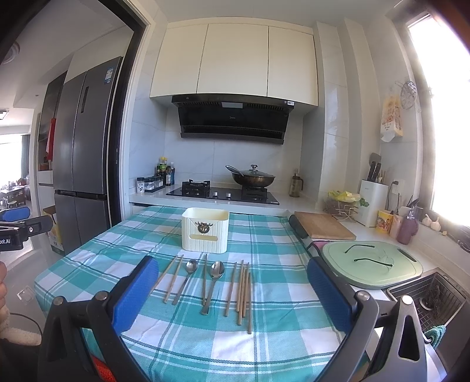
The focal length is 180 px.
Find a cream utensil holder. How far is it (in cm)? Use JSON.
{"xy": [204, 227], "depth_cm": 58.0}
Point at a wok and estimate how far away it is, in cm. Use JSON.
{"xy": [248, 178], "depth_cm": 118.1}
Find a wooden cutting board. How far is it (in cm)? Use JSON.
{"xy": [320, 226], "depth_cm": 70.9}
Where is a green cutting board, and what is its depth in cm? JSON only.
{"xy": [367, 274], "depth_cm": 35.2}
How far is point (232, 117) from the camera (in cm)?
129.7
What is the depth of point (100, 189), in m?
1.015
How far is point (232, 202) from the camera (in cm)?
108.3
